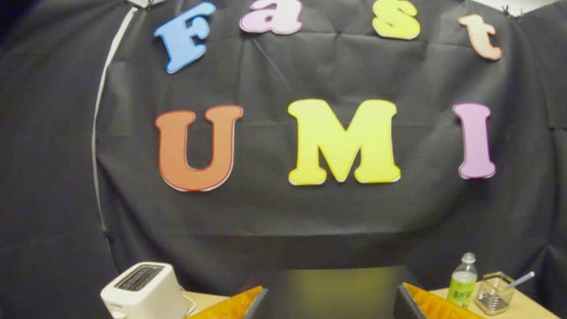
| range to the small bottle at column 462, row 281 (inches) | 15 |
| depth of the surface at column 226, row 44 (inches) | 35 |
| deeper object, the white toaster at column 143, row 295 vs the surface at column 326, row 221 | surface at column 326, row 221 |
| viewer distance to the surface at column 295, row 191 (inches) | 30 |
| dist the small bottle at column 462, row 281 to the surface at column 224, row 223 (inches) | 27 |
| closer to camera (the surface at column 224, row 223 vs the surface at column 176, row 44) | surface at column 224, row 223 |
